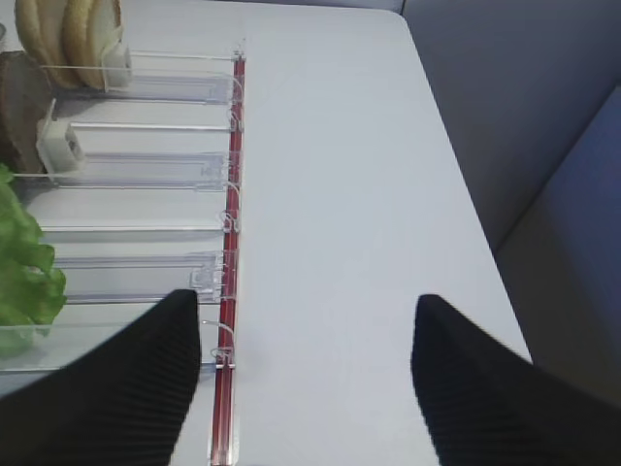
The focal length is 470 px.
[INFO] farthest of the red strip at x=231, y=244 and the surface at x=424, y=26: The surface at x=424, y=26
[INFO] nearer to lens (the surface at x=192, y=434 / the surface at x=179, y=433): The surface at x=179, y=433
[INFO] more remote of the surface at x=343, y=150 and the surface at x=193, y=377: The surface at x=343, y=150
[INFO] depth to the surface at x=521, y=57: 0.663 m
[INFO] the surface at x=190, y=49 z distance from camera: 0.507 m
